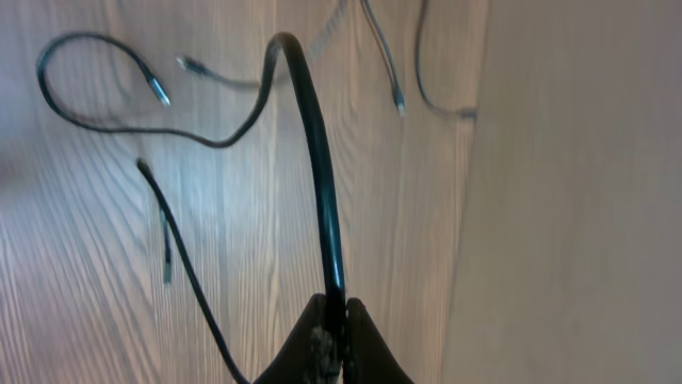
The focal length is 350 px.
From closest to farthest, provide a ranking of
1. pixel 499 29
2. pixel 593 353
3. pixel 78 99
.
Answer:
pixel 78 99 < pixel 593 353 < pixel 499 29

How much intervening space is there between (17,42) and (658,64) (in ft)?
2.240

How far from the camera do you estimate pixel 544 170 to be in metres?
0.538

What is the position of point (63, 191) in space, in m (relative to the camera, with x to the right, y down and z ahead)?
(-0.289, -0.001, 0.355)

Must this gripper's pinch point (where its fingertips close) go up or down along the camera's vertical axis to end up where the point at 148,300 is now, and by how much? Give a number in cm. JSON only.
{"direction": "down", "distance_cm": 9.8}

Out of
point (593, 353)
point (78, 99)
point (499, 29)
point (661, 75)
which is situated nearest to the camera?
point (78, 99)

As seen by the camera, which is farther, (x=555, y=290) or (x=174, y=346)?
(x=555, y=290)

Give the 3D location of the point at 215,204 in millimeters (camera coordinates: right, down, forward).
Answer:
(-159, 14, 436)

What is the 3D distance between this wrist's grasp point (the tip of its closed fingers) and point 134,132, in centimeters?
37.2

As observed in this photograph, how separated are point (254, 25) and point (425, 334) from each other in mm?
638

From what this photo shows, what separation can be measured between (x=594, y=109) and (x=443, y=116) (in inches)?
8.35

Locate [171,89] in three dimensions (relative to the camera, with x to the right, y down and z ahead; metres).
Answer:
(-0.190, -0.115, 0.382)

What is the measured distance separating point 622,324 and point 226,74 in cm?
61.1

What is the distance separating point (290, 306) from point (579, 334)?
1.429 feet

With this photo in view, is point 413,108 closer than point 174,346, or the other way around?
point 174,346

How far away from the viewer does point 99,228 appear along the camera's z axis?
37.9cm

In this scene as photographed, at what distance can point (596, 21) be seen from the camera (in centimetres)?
46.1

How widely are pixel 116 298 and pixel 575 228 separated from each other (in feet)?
2.038

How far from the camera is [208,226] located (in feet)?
1.438

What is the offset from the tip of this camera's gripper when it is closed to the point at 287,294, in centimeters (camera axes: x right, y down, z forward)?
(-8.1, 12.0, 42.5)

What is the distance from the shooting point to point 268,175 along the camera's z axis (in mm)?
462

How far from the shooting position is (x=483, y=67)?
613 mm

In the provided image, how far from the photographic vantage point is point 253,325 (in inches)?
19.80

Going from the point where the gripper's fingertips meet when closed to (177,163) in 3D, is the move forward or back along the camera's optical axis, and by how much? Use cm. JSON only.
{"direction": "forward", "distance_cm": 30.8}

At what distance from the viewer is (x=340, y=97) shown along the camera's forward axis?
1.602 ft

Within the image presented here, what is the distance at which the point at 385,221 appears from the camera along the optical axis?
0.583m

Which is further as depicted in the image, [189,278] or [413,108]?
[413,108]
